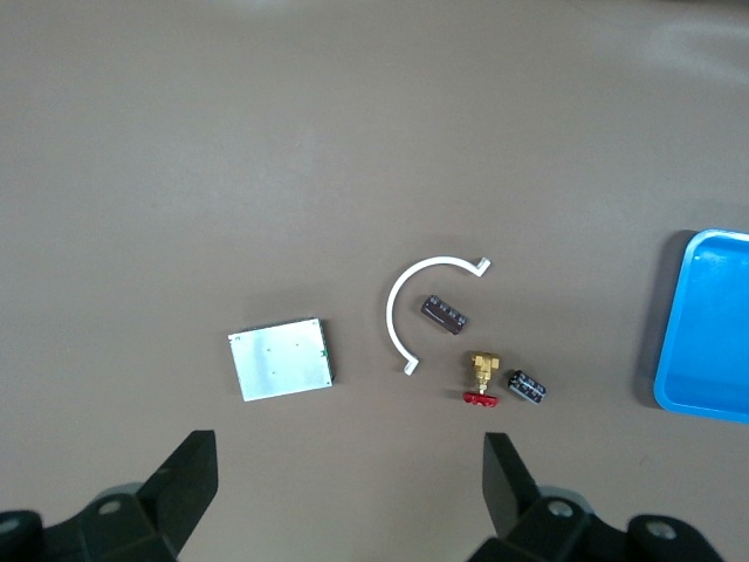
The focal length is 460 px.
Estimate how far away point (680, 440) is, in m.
0.681
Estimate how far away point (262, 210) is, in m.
0.652
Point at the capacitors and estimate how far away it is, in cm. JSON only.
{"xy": [447, 313], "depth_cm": 64.0}
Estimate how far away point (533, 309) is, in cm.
66.3
